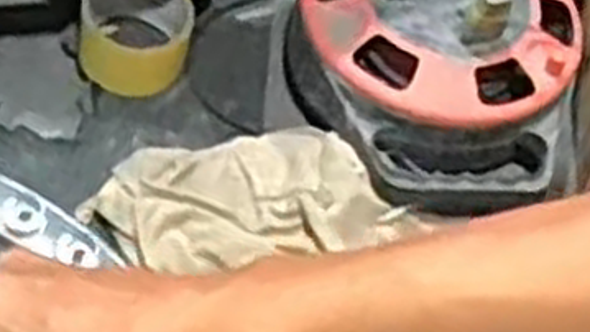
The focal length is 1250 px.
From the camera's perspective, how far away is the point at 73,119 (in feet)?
3.024

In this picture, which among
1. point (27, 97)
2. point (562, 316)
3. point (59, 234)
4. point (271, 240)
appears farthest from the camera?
point (27, 97)

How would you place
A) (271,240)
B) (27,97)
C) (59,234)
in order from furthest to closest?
(27,97) → (271,240) → (59,234)

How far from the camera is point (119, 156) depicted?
2.970 feet

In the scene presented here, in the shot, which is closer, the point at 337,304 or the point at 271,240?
the point at 337,304

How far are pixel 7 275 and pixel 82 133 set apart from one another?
497 millimetres

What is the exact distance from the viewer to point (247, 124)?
93.8 cm

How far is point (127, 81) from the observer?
92.9 centimetres

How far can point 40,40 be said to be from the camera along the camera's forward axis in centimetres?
96.8

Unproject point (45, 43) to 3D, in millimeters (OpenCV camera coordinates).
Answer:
(-195, -96, 966)

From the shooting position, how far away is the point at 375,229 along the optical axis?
0.840m

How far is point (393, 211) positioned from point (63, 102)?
267 mm

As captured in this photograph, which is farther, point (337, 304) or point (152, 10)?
point (152, 10)

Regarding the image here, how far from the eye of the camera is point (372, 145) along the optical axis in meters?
0.871

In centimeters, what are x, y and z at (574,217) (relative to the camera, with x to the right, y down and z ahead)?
(8.4, 1.5, 38.1)

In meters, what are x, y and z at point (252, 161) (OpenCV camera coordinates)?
(-0.030, -0.003, 0.864)

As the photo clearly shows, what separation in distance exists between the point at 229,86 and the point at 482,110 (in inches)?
8.16

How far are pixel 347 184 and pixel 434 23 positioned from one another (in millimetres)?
137

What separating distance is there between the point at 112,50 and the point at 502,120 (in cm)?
28.9

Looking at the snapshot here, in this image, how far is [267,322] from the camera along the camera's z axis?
15.37 inches

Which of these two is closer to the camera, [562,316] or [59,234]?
[562,316]

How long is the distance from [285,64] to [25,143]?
206 mm

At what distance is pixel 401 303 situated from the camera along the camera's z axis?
0.382 metres
